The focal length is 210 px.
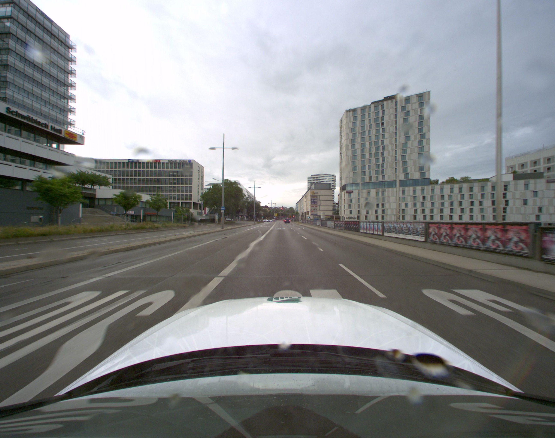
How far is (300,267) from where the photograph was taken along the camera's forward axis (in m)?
6.60

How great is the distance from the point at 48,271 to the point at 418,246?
14264 millimetres

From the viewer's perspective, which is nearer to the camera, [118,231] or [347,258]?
[347,258]

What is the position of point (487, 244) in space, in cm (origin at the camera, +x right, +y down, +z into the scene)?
(660, 84, 664)

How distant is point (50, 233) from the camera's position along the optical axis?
18141mm

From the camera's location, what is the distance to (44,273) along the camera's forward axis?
6.25 metres

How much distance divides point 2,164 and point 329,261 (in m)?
47.9

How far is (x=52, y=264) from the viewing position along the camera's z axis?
23.7ft

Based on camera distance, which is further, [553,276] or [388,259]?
[388,259]

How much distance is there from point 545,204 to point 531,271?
377 feet

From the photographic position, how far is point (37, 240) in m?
17.0

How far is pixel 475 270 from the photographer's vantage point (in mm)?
5582

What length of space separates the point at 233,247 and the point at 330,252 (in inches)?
213

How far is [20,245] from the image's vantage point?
1501 cm

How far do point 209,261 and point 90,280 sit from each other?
10.7 ft

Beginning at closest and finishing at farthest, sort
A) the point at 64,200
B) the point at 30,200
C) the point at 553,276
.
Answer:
the point at 553,276, the point at 64,200, the point at 30,200

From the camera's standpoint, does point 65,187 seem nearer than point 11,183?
Yes

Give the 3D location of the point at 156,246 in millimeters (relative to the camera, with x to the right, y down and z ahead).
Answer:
(-7368, 1690, 12256)

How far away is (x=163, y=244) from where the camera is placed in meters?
14.1

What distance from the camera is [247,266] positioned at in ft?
22.3

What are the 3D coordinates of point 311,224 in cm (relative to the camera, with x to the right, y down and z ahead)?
(641, 150, 4500)

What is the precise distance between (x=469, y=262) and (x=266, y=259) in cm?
668

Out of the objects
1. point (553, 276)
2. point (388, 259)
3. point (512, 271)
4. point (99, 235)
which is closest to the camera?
point (553, 276)
